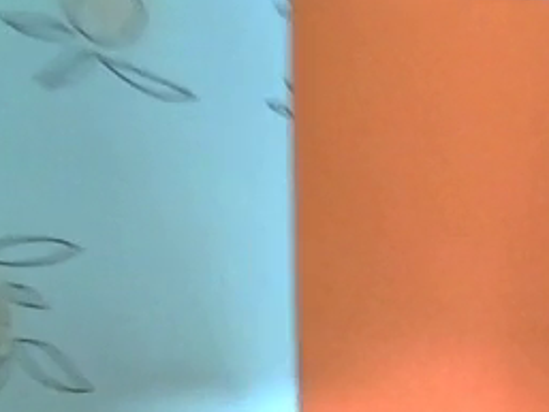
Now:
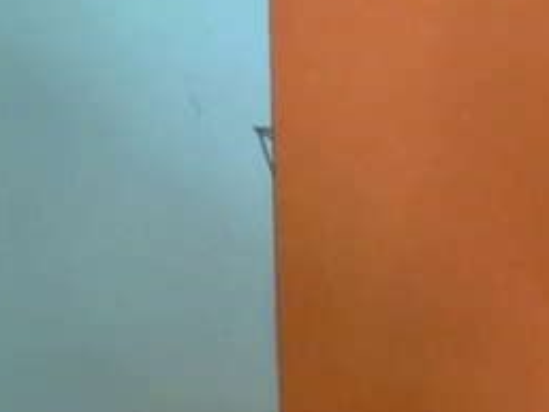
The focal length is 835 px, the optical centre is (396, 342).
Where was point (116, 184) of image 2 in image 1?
[219, 325]
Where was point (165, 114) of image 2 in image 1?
[248, 285]
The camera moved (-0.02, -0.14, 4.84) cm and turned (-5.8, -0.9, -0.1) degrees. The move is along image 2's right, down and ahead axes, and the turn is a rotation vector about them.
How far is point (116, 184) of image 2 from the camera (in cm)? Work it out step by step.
Match in image 1: (219, 325)
Lens distortion: small
Corrected for the turn = (219, 325) rotated by (5.8, 0.9, 0.1) degrees = (232, 240)
Disparity in x = 232 − 116 = 116 px
Pixels from centre = 232 − 396 = -164 px
Depth = (focal length × move right − pixels from centre × move ahead) / disparity = (835 × (-0.02) − (-164) × 4.84) / 116 = (-16.7 − (-793.76)) / 116 = 777.06 / 116 = 6.7 cm
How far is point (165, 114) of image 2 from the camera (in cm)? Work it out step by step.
Match in image 1: (248, 285)
Lens distortion: small
Corrected for the turn = (248, 285) rotated by (5.8, 0.9, 0.1) degrees = (260, 199)
Disparity in x = 260 − 165 = 95 px
Pixels from centre = 260 − 396 = -136 px
Depth = (focal length × move right − pixels from centre × move ahead) / disparity = (835 × (-0.02) − (-136) × 4.84) / 95 = (-16.7 − (-658.24)) / 95 = 641.54 / 95 = 6.8 cm
